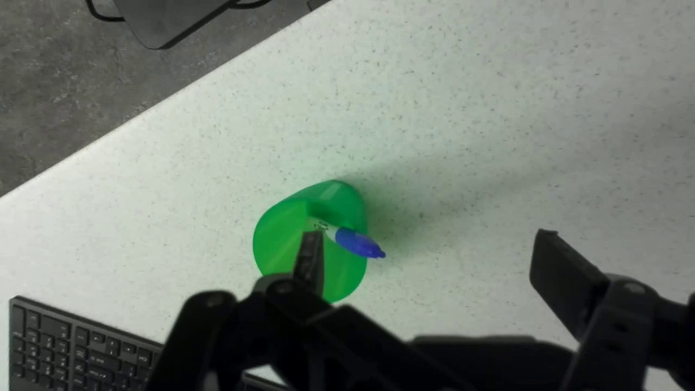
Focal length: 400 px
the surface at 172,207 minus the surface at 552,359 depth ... 11 in
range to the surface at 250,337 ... 4 in
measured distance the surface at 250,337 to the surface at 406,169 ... 9 in
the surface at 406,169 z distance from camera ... 12 in
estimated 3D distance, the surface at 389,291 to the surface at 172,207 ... 8 in
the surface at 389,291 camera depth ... 14 in
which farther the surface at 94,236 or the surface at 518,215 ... The surface at 94,236
